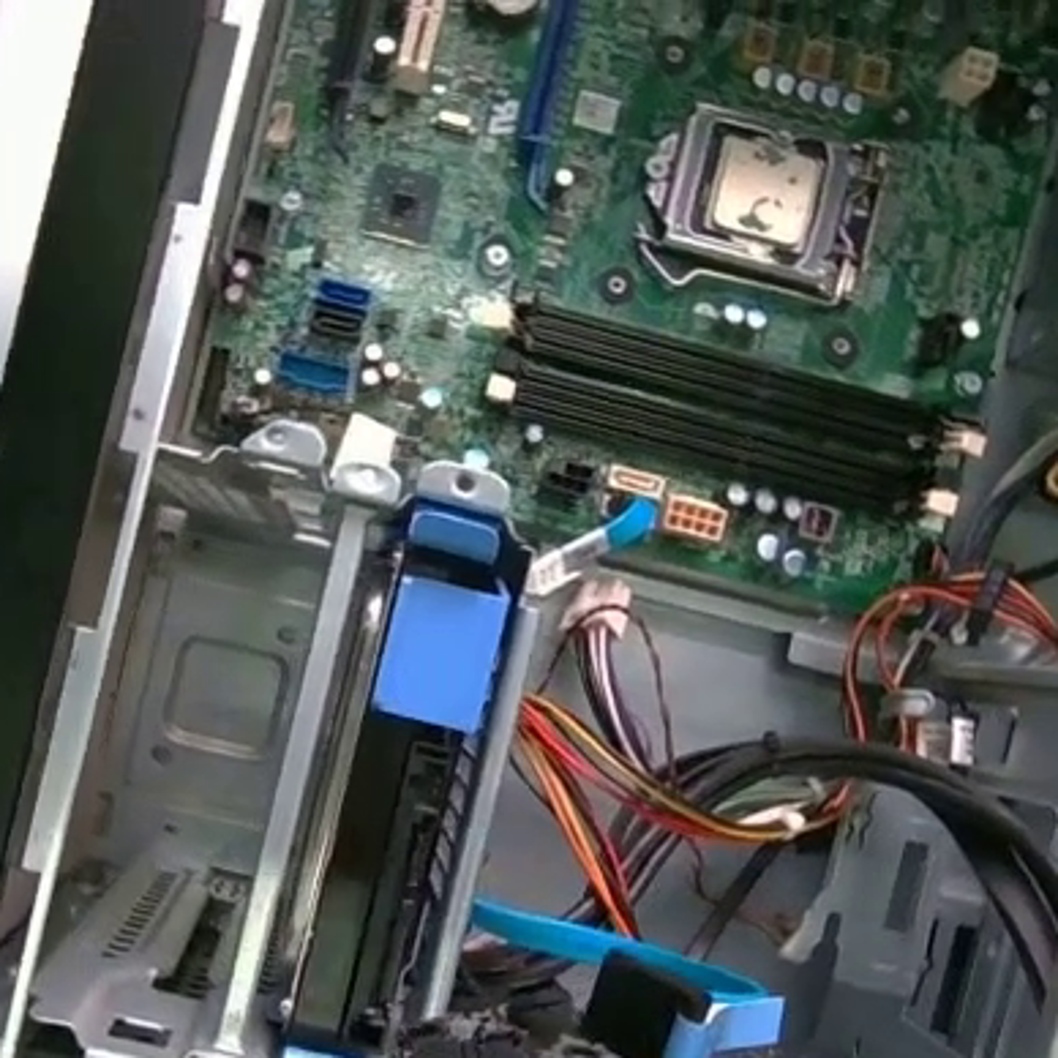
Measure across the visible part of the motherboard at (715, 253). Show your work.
True size ≈ 25.1 cm
Endpoints: (257, 144), (1008, 323)
Size in pixels = sqrt((1008 - 257)^2 + (323 - 144)^2) = 772 px
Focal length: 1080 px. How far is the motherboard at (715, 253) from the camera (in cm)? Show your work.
Distance = focal length * true size / size in pixels = 1080 * 25.1 / 772 = 35.1 cm
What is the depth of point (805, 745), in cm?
30.5
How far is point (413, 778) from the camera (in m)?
0.211
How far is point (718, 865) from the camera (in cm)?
36.6
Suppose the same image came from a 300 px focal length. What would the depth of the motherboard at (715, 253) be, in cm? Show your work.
Distance = focal length * true size / size in pixels = 300 * 25.1 / 772 = 9.8 cm
